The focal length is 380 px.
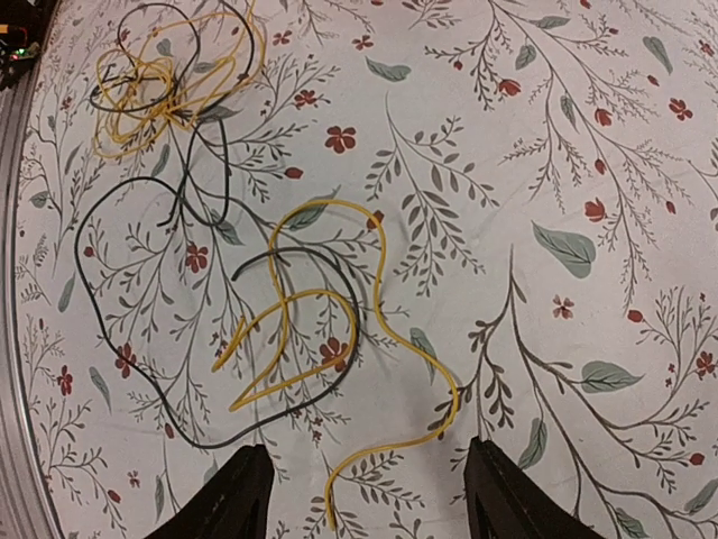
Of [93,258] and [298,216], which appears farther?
[93,258]

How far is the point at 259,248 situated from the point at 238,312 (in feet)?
0.11

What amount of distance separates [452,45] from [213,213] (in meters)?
0.16

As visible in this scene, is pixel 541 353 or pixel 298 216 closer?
pixel 541 353

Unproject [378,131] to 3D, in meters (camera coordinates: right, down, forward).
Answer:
(0.009, -0.067, 0.183)

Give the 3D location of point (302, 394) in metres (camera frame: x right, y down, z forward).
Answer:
(-0.026, 0.057, 0.162)

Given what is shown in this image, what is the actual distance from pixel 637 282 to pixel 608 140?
2.88 inches

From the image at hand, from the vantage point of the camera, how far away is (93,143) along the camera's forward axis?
8.88 inches

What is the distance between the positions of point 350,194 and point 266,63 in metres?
0.11

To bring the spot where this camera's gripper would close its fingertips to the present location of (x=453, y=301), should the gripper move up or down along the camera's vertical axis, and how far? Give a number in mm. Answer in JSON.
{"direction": "up", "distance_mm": 38}

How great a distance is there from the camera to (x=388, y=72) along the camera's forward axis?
19.0cm

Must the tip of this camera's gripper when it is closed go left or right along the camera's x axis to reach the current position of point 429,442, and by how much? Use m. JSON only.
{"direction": "right", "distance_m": 0.028}

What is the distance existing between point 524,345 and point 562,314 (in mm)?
22

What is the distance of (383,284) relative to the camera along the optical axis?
0.546 ft

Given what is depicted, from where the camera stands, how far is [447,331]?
0.16 metres

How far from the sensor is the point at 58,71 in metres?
0.27

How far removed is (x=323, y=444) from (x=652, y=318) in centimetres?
16.1

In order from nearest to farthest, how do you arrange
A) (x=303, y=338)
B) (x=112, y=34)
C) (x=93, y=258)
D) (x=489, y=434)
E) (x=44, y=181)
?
(x=489, y=434)
(x=303, y=338)
(x=93, y=258)
(x=44, y=181)
(x=112, y=34)

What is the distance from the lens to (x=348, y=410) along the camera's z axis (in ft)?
0.52

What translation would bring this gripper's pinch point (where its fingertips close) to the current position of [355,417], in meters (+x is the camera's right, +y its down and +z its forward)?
(-0.004, 0.012, 0.063)

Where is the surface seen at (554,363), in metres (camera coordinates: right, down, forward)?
(0.083, 0.041, 0.146)

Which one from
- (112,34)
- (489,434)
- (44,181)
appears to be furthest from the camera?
(112,34)

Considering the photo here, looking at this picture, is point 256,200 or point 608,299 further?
point 256,200

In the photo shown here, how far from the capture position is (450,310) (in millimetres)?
159

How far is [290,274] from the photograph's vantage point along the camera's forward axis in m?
0.17

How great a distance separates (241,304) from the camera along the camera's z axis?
17.6 centimetres

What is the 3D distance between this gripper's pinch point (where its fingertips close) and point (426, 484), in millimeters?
71
